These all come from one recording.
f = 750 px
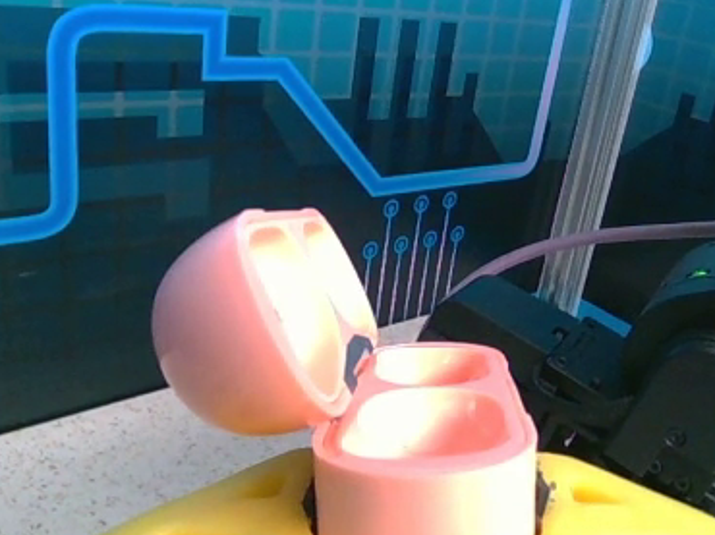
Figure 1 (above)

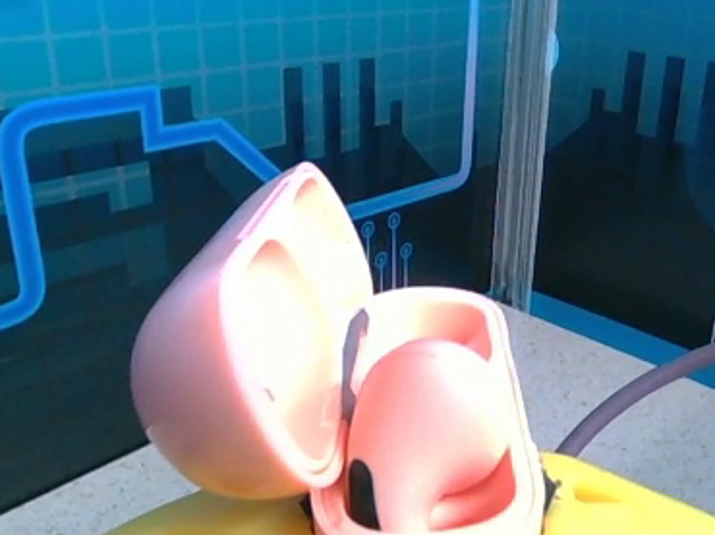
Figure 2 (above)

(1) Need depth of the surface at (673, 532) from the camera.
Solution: 7.0 centimetres.
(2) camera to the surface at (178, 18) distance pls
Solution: 56.1 centimetres.
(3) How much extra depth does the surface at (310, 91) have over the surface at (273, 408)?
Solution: 60.2 centimetres.
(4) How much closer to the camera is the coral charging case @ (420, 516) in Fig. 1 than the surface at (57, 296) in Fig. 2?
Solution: 50.3 centimetres.
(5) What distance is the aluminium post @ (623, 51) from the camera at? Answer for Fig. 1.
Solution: 74.9 centimetres.
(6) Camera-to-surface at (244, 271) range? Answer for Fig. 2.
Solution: 7.1 centimetres.
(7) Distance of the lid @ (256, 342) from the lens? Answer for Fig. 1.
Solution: 7.1 centimetres.
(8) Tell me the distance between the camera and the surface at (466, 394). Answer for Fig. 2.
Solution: 7.0 centimetres.
